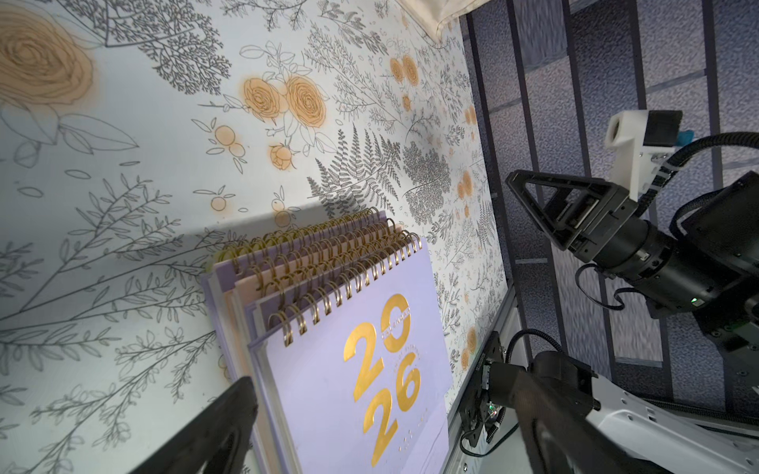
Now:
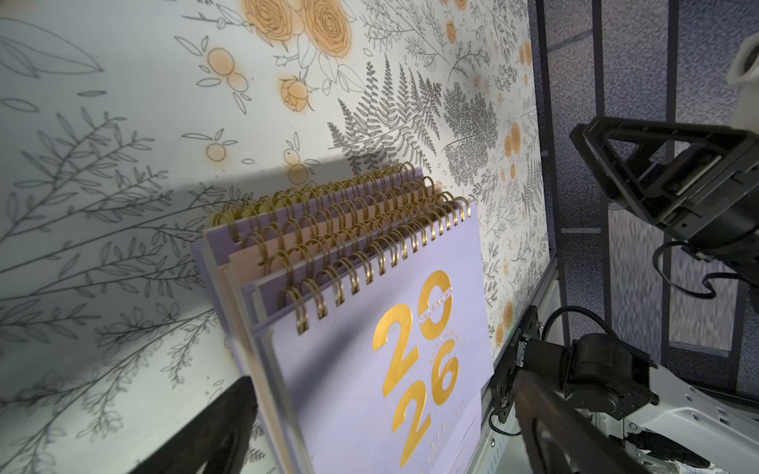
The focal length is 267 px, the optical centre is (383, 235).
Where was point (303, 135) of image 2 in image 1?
[287, 188]
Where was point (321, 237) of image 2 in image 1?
[305, 267]
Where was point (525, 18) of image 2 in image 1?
[468, 88]
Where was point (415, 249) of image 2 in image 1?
[376, 277]
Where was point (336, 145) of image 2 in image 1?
[314, 194]
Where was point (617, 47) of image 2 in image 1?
[541, 112]
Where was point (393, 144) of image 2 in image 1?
[361, 192]
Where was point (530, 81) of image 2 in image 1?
[476, 137]
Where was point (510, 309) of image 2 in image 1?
[473, 335]
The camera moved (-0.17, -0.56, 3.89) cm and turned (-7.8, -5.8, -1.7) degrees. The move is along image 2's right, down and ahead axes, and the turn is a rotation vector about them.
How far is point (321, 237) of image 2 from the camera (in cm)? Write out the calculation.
In image 1: (305, 267)
Lens distortion: small
Corrected for the turn = (305, 267) rotated by (7.8, 5.8, 1.7) degrees = (334, 228)
Parallax in x = 334 - 321 = 13 px
Pixels from centre = 334 - 383 = -49 px
Depth = (focal length * move right - pixels from centre * move ahead) / parallax = (267 * (-0.17) - (-49) * 3.89) / 13 = (-45.39 - (-190.61)) / 13 = 145.22 / 13 = 11.2 cm
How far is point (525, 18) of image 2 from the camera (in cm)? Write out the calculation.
In image 1: (468, 88)
Lens distortion: small, but non-square pixels can throw off triangulation
Depth ≈ 47.3 cm
